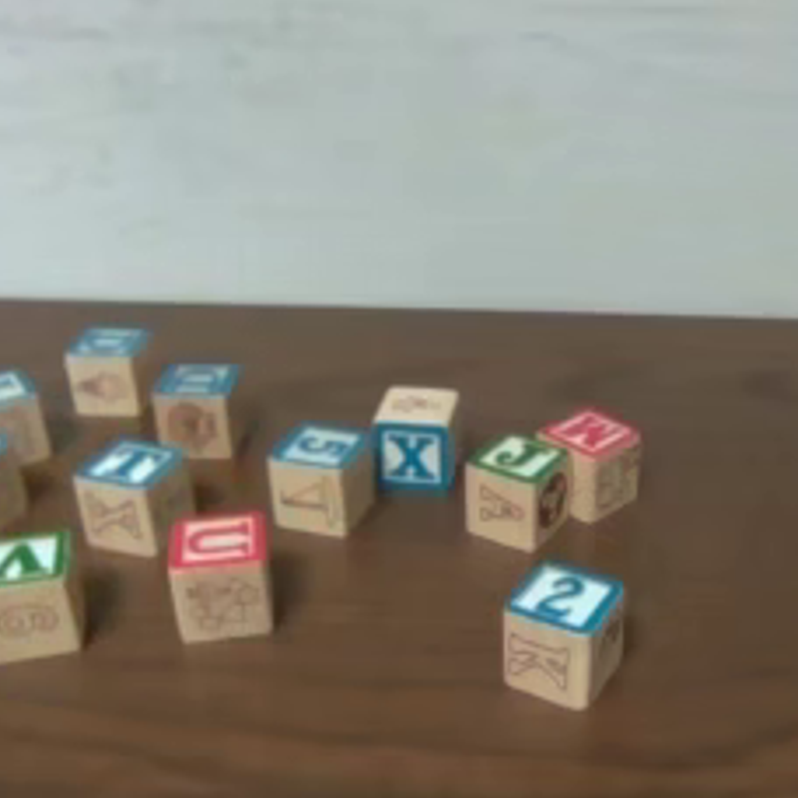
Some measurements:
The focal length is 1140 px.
Input: An arrow in the image starts at the green block at 12,561 and ends at the cube at 572,607. Ignoring vertical movement, which way does it point, right or left?
Output: Right
Input: Which side should I shove the cube at 572,607 from, left or right, so it slides out of the frame across the more distant side edge?
Output: Right
Input: If you covered the half of the photo that does show the green block at 12,561, which half would stay visible, left or right?
Output: Right
